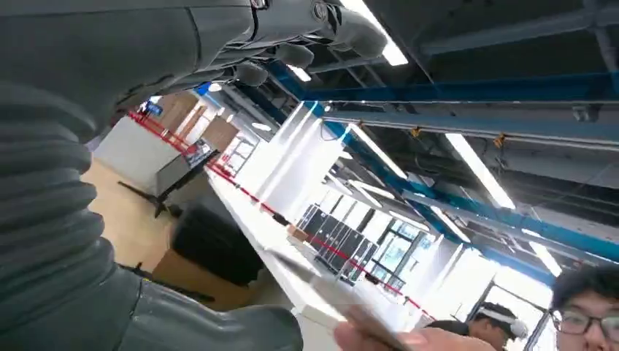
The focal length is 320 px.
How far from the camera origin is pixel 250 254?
0.79 m

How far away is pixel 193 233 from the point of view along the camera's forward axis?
0.76 metres

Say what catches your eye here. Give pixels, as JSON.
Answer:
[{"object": "card", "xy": [328, 292]}]
